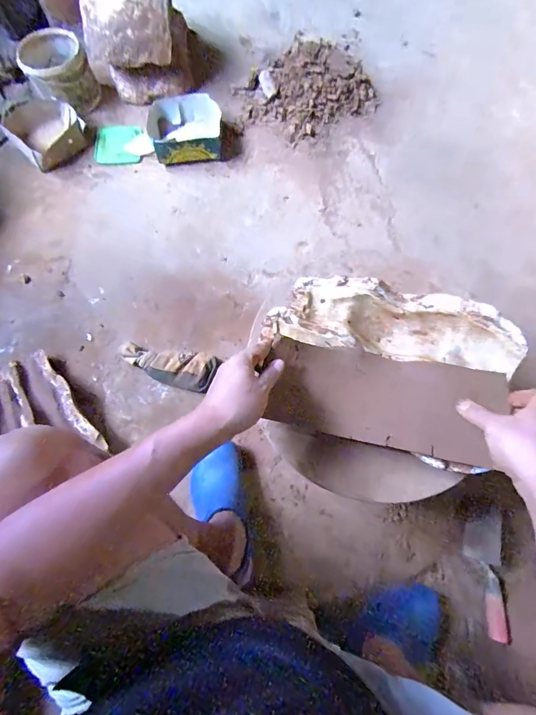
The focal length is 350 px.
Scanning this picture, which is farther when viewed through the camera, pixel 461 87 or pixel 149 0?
pixel 461 87

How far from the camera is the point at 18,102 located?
3.320 ft

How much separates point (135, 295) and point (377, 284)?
60.7cm

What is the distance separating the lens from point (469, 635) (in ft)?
2.144

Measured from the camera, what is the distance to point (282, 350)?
487mm

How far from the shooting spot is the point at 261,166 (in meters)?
1.029

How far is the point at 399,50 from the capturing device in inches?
45.75

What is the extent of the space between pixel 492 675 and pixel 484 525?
0.798 feet

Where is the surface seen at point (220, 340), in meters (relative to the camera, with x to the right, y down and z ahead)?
(-0.114, -0.039, 0.843)

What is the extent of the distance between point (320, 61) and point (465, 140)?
501 mm

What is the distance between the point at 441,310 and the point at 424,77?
1.043 m

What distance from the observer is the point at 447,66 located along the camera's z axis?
1.145m

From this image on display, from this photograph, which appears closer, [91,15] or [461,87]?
[91,15]

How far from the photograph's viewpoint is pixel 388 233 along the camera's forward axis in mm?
925

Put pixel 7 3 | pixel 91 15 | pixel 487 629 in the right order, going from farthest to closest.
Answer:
1. pixel 7 3
2. pixel 91 15
3. pixel 487 629

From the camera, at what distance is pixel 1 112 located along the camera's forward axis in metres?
1.002

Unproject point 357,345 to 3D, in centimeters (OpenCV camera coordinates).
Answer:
(12.8, -1.7, 50.4)

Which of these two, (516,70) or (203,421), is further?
(516,70)

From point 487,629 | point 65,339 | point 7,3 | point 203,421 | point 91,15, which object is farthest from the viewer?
point 7,3

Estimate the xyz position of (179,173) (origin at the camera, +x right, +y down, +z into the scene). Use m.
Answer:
(-0.250, -0.519, 0.999)

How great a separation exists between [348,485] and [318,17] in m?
1.461

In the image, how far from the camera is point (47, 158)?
1.011m

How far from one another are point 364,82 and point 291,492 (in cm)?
119.0
